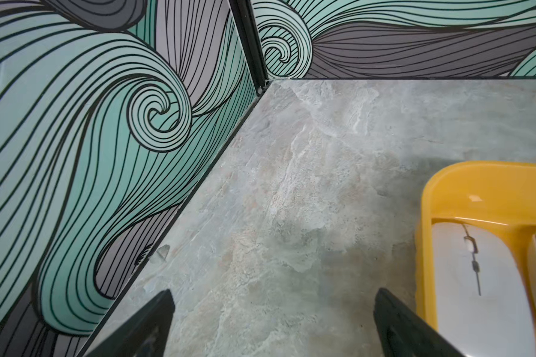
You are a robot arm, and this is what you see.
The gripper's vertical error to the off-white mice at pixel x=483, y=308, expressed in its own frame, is 2.6 inches down.
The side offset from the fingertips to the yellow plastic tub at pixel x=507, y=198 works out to 8.0 inches to the right.
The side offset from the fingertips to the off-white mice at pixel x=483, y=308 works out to 6.5 inches to the right.
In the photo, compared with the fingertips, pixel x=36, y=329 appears lower.
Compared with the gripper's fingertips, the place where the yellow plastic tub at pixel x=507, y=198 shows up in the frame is higher.
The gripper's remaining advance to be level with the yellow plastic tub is 3.4 inches.
